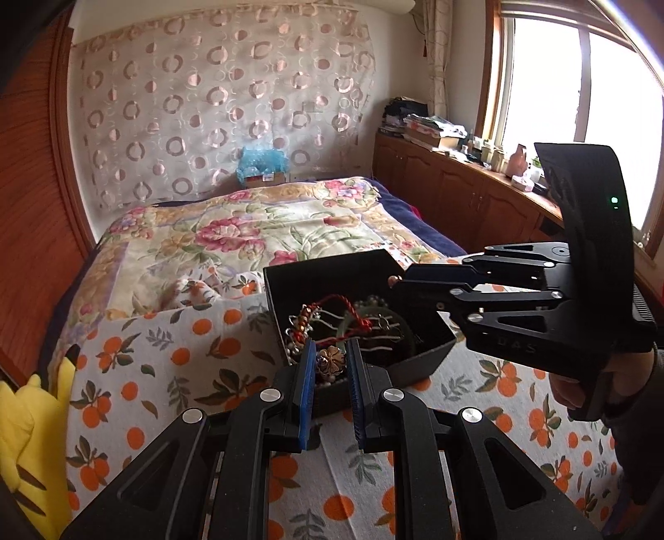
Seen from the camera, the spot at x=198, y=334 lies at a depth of 229 mm.
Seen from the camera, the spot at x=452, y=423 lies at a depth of 68 mm.
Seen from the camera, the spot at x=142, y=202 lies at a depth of 1484 mm.
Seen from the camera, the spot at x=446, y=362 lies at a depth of 226 mm.
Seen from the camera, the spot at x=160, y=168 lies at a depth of 1410 mm.
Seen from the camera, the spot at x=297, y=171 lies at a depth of 1882 mm.
